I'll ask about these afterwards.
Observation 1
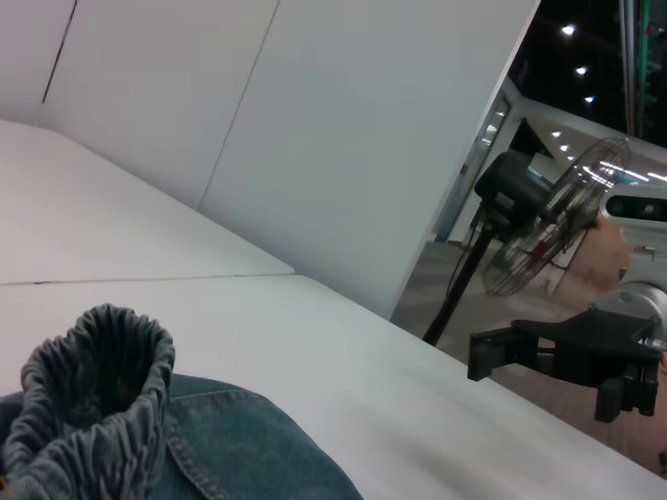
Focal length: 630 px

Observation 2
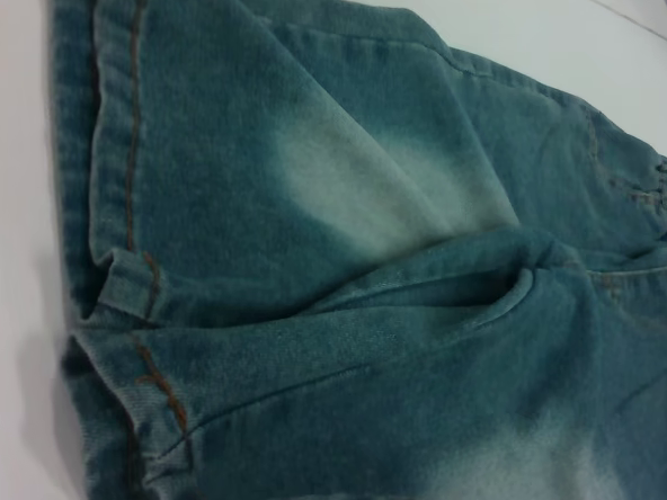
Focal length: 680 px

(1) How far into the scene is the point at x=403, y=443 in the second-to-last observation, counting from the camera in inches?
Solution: Roughly 21.4 inches.
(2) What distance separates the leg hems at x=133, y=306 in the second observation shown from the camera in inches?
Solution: Approximately 8.2 inches.
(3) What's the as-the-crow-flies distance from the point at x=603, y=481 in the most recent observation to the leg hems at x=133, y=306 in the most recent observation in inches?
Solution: It's about 10.2 inches.
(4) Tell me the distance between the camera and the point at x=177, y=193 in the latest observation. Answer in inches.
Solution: Estimated at 9.8 inches.
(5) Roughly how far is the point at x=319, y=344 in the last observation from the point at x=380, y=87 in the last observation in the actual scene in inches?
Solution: Approximately 6.8 inches.
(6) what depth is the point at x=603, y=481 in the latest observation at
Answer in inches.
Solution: Its depth is about 13.7 inches.
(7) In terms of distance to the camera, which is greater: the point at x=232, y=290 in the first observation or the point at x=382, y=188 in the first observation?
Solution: The point at x=382, y=188 in the first observation, it's more distant.
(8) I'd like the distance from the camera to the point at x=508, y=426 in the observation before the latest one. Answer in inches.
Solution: Around 27.4 inches.
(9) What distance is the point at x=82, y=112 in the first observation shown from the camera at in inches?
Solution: About 46.0 inches.
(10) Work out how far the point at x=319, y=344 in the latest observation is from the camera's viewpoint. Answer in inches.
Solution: It's about 9.4 inches away.
